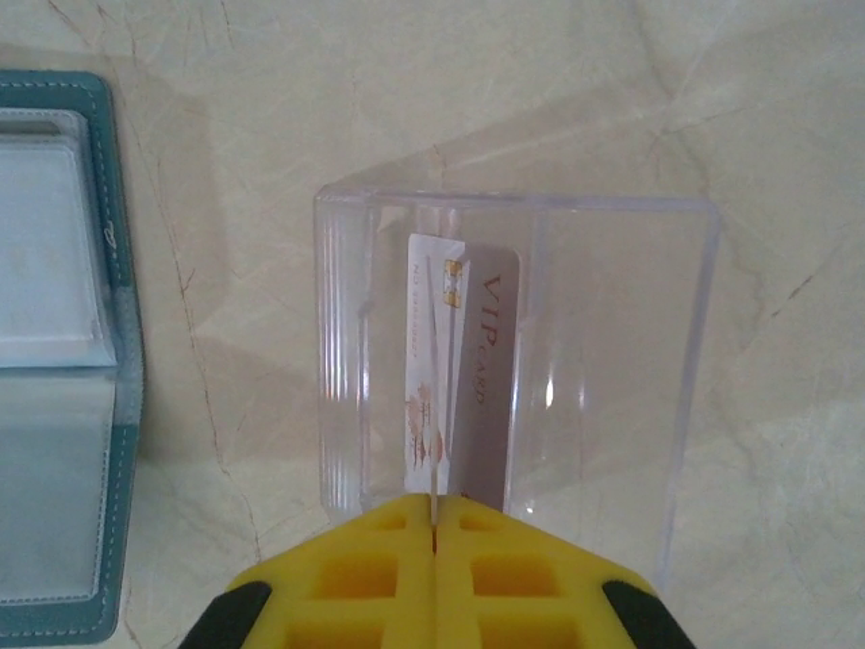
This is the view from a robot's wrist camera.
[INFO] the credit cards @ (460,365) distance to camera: 11 cm
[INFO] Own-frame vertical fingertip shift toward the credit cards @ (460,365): up
